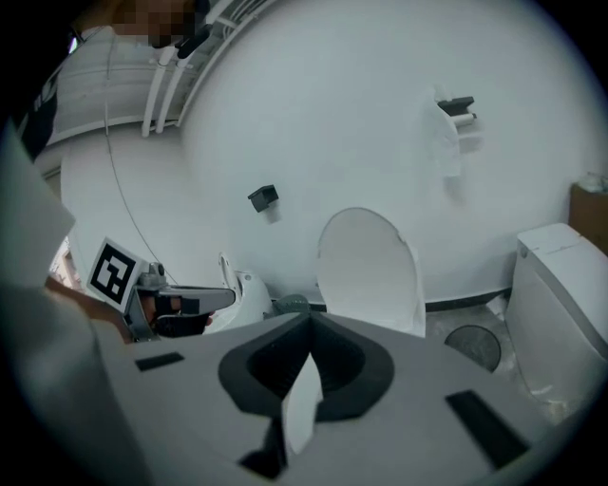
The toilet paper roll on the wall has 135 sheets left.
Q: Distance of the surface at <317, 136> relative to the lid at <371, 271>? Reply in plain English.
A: I'd say 70.6 cm.
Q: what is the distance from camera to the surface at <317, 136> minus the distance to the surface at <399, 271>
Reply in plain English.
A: It's 25.6 cm farther away.
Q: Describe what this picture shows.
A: A wide-angle view from a gripper shows a bathroom with a toilet whose lid is raised, a paper roll on the wall, and a second device carrying a square black-and-white marker.
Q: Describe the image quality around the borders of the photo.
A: The edges are dark and distorted, as with a fisheye lens.
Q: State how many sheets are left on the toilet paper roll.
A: 135 sheets
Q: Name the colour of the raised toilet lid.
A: White
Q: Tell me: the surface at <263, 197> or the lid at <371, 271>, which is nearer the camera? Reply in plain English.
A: The lid at <371, 271> is closest.
